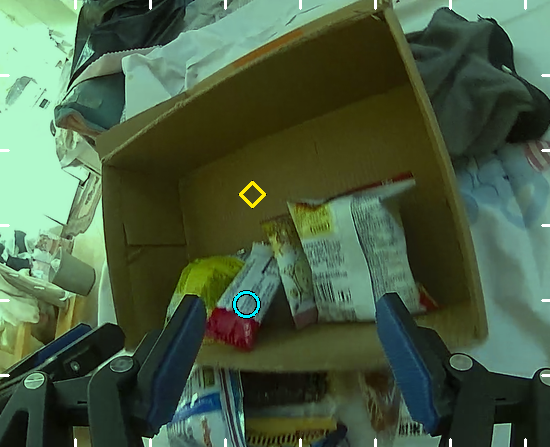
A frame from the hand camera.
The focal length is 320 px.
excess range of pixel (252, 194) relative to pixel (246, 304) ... 2.9 inches
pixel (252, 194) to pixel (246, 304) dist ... 4.4 inches
